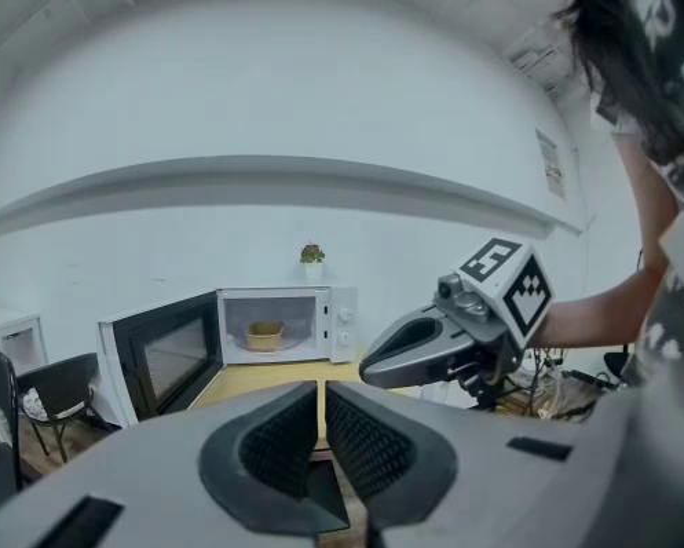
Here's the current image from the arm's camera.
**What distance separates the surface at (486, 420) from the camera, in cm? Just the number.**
5.6

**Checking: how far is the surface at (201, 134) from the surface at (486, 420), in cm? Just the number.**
105.7

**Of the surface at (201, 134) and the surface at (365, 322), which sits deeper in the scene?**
surface at (365, 322)

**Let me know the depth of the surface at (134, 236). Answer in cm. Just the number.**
71.7

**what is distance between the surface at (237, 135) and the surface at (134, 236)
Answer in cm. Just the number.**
70.8

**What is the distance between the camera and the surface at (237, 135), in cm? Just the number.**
68.1

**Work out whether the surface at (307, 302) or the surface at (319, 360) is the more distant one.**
surface at (307, 302)

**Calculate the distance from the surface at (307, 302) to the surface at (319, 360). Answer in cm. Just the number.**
21.9

